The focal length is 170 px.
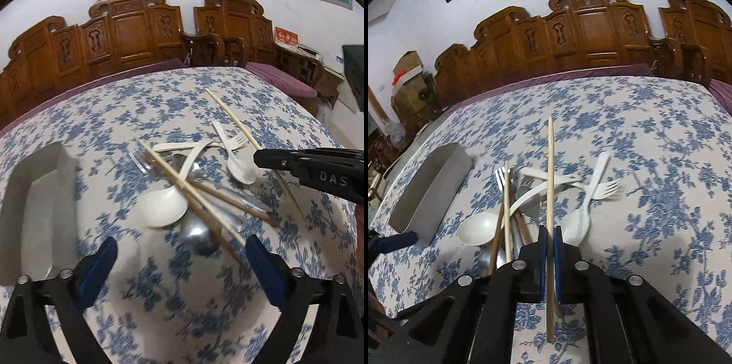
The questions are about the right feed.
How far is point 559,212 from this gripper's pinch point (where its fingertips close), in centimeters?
7.3

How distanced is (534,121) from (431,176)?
0.900 ft

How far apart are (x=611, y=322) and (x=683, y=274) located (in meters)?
0.132

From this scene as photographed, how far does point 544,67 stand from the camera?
40.93 inches

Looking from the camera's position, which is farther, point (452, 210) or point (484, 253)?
point (452, 210)

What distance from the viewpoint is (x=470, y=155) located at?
35.5cm

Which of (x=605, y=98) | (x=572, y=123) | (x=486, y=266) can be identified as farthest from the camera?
(x=605, y=98)

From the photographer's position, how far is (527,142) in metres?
0.314

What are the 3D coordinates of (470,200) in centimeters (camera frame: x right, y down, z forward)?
(-13.1, 3.0, 26.1)

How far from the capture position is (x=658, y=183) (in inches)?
7.12

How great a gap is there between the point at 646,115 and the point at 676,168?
0.142 meters

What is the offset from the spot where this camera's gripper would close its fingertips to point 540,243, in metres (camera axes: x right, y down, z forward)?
(-0.006, -0.006, -0.032)

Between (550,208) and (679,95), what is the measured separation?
1.433ft

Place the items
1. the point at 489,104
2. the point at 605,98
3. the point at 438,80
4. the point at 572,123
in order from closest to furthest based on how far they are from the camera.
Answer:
the point at 572,123
the point at 605,98
the point at 489,104
the point at 438,80

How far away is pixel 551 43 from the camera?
35.77 inches

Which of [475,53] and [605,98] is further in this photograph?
[475,53]

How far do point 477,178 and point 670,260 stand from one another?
0.310m

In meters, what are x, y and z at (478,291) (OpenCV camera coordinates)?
(-0.033, 0.050, 0.062)

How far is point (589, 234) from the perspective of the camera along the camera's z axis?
0.560ft

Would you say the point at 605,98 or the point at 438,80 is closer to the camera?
the point at 605,98

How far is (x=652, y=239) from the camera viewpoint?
0.144 metres

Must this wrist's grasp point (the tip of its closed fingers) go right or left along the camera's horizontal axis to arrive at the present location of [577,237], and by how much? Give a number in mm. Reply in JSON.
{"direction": "right", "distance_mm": 27}

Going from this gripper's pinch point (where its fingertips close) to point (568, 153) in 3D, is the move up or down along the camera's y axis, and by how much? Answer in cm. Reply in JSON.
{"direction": "up", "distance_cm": 8.6}

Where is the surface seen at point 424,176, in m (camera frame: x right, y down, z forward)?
(-0.287, -0.015, 0.320)

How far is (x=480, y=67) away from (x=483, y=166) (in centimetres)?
141.9

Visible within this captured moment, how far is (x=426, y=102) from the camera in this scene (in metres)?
1.383

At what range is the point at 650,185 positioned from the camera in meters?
0.183
